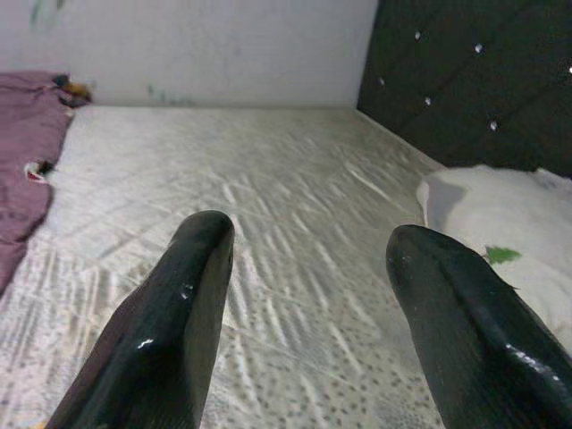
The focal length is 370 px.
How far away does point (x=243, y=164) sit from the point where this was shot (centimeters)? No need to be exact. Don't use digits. one hundred one centimetres
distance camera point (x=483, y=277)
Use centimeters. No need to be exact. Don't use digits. seven centimetres
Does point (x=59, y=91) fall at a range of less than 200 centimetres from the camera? yes
